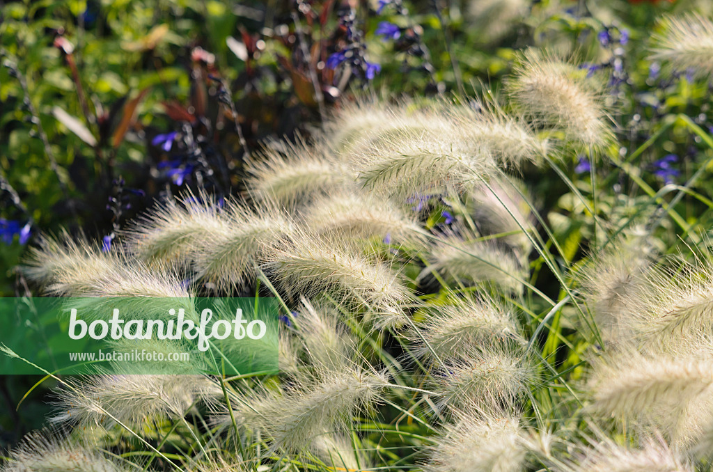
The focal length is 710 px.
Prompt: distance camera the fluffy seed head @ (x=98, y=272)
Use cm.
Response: Somewhere near 48 cm.

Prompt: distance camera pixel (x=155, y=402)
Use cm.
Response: Somewhere near 45 cm.

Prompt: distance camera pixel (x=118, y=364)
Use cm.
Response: Somewhere near 47 cm.

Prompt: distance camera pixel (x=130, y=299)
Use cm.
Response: Somewhere near 45 cm.

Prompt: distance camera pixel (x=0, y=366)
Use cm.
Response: Somewhere near 62 cm.

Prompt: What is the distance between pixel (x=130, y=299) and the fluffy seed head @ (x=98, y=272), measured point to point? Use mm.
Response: Best guess: 50 mm.

